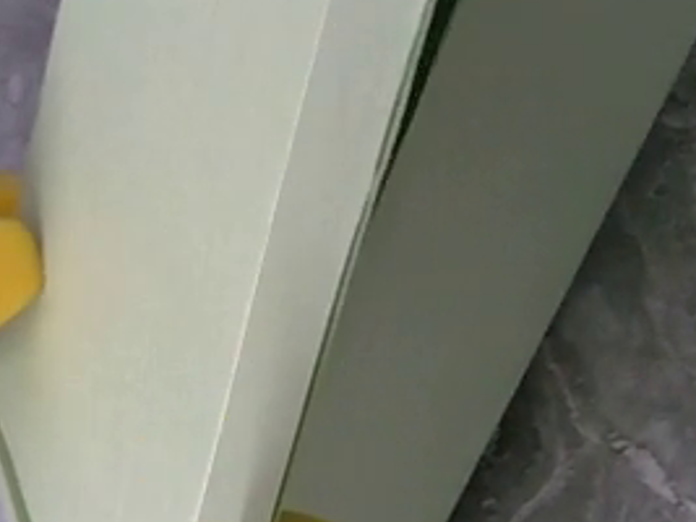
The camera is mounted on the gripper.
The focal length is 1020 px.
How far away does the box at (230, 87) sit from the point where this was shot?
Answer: Somewhere near 12.7 centimetres.
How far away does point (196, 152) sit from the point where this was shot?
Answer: Somewhere near 13.4 centimetres.
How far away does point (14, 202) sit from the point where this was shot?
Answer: Somewhere near 21.8 centimetres.
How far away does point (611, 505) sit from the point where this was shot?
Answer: Somewhere near 14.3 centimetres.
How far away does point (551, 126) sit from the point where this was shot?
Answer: Somewhere near 11.6 centimetres.
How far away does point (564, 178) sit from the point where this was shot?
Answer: Somewhere near 12.2 centimetres.
